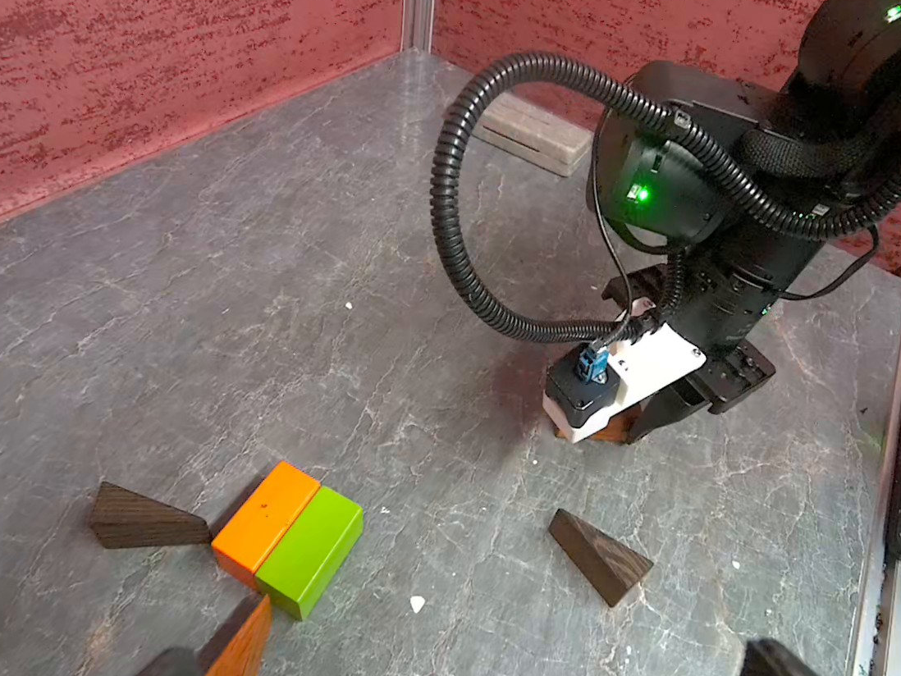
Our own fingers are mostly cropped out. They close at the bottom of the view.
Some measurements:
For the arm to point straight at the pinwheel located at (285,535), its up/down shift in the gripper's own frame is 14 centimeters down.
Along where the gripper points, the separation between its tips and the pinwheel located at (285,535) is 18 centimeters.
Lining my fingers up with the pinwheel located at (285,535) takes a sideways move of 10 centimeters left.
